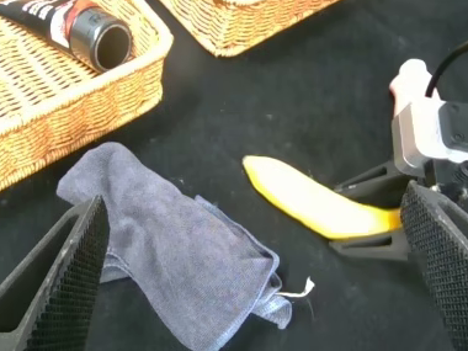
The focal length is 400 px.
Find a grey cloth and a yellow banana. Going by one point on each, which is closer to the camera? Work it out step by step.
Grey cloth: pixel (198, 265), depth ≈ 26.8 cm
Yellow banana: pixel (341, 218), depth ≈ 33.0 cm
Depths: 26.8 < 33.0
Closer to the camera: grey cloth
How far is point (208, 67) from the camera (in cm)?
41.4
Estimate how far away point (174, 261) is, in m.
0.271
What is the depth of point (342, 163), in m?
0.397
